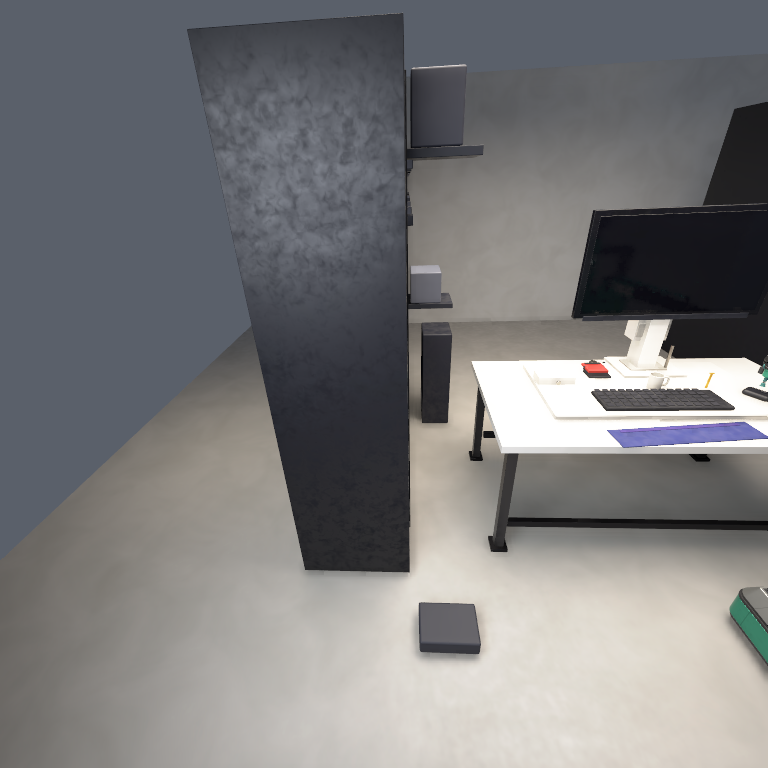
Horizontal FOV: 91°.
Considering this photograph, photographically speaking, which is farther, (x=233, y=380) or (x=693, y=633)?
(x=233, y=380)

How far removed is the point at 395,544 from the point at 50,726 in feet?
4.966

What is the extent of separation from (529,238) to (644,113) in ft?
5.374

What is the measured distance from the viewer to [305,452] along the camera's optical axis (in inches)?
63.73

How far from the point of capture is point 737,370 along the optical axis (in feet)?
7.273

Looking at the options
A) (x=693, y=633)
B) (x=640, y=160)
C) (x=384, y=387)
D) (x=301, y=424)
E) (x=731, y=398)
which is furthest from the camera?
(x=640, y=160)

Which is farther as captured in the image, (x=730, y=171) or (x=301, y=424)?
(x=730, y=171)

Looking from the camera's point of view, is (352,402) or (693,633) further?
(693,633)

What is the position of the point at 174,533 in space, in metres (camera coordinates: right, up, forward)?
(-1.261, -0.900, 2.255)

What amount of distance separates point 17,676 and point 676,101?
684.9cm

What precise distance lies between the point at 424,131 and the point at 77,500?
3.029m

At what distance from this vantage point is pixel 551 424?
1.815 metres

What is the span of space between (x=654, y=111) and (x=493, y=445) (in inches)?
166.44

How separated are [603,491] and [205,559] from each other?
8.031ft

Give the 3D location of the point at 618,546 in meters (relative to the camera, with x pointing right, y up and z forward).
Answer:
(1.287, -0.892, 2.056)

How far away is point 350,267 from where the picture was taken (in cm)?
123.4

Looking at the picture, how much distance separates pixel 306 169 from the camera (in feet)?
3.628

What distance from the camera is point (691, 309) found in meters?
1.989

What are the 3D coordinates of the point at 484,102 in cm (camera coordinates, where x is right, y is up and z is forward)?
(111.0, 310.8, 413.5)

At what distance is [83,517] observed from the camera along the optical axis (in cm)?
239.6

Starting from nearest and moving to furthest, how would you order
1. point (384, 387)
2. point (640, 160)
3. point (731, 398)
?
point (384, 387)
point (731, 398)
point (640, 160)

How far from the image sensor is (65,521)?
2.373 meters

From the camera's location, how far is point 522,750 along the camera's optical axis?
134.3cm
